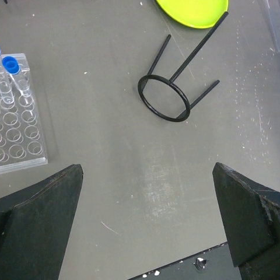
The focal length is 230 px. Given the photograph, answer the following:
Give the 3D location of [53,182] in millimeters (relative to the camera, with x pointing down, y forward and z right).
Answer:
(20, 110, -41)

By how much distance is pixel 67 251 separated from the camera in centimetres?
27.8

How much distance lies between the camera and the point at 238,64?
1.352ft

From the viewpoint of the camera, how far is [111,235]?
0.296m

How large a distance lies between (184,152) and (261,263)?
10.44 inches

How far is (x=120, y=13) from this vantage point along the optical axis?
1.181 feet

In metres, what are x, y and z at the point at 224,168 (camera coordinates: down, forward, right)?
(0.016, 0.129, 0.048)

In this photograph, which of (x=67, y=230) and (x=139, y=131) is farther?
(x=139, y=131)

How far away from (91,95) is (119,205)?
0.155 meters

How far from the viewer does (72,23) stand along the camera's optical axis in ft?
1.093

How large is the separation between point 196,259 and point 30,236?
297 mm

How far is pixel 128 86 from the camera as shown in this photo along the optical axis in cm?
34.1

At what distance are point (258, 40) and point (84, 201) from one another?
1.425ft

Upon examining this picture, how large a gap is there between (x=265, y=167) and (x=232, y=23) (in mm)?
277

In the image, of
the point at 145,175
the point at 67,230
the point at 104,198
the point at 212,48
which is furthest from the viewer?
the point at 212,48

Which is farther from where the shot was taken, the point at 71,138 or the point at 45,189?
the point at 71,138

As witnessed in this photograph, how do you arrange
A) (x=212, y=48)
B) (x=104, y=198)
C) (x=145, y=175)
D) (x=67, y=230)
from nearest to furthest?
(x=67, y=230)
(x=104, y=198)
(x=145, y=175)
(x=212, y=48)

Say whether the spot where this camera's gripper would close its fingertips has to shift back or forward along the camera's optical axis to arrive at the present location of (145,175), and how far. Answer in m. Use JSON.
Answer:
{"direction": "forward", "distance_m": 0.175}

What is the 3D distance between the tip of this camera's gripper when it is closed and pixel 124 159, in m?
0.172

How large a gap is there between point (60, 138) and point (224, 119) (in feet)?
0.854

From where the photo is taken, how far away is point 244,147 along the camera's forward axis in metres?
0.382

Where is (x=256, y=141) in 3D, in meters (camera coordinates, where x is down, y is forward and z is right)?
(0.002, 0.392, 0.204)

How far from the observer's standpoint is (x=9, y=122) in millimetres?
266

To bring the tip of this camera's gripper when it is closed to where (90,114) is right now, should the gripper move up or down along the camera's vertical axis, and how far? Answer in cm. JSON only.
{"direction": "up", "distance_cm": 5.4}

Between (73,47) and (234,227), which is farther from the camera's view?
(73,47)

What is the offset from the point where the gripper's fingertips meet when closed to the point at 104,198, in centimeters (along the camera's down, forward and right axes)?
(5.7, 15.3, -5.1)

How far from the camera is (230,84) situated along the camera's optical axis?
15.68 inches
